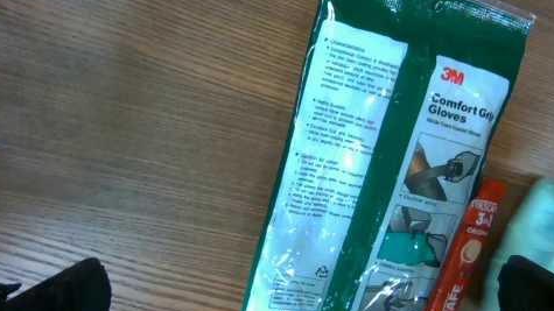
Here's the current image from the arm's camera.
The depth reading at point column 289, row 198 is 9.2 inches.
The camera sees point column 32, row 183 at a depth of 9.4 inches.
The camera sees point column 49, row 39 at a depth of 8.8 inches.
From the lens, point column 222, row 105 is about 9.2 inches away.
